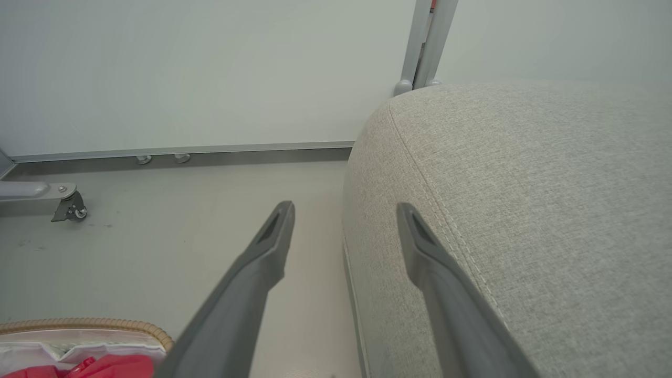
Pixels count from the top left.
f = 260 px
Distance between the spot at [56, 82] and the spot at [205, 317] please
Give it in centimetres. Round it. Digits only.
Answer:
71
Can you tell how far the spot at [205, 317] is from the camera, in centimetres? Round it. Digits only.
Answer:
6
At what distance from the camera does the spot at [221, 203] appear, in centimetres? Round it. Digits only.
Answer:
60
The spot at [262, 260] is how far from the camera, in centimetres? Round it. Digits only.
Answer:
8
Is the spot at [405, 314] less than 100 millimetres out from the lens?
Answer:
no
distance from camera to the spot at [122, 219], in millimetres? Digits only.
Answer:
559
